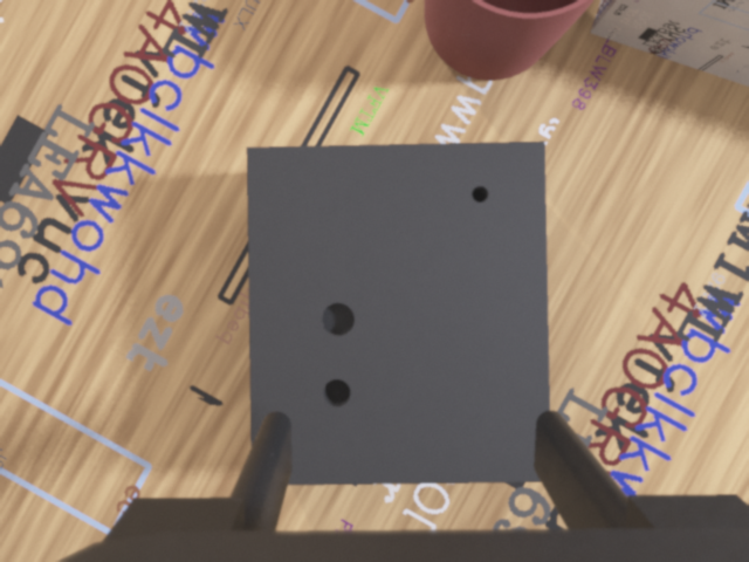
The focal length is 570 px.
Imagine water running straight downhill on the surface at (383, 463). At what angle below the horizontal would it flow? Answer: 0°
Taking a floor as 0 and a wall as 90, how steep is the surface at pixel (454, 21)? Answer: 87°
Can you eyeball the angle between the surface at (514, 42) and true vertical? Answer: 3°
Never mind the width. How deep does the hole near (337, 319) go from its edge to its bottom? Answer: 0.5 cm
